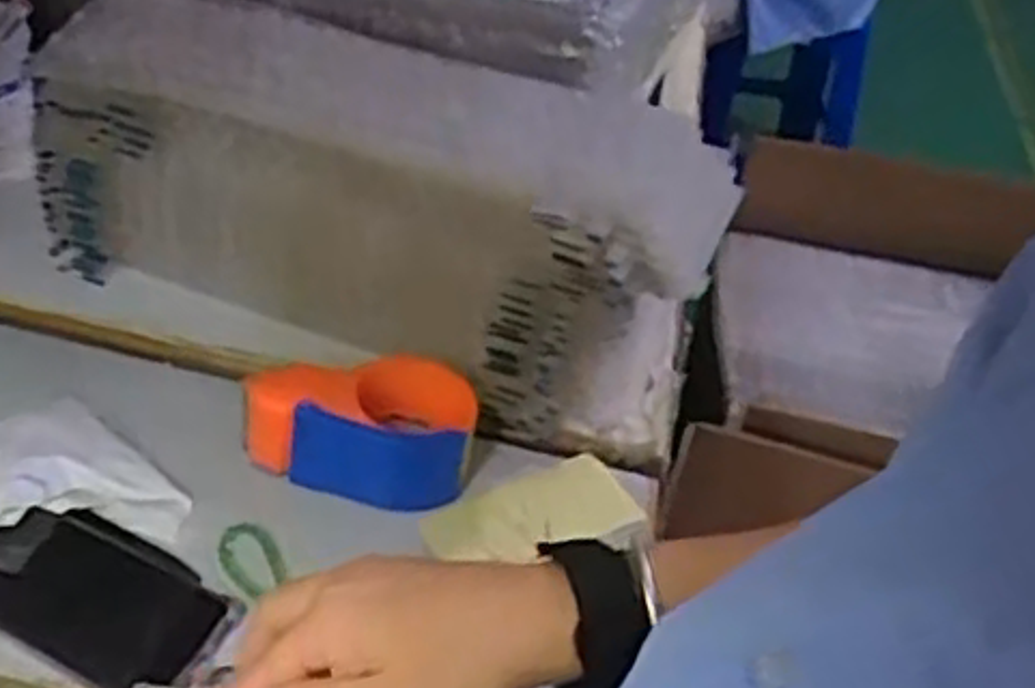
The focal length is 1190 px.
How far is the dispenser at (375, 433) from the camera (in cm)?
74.1
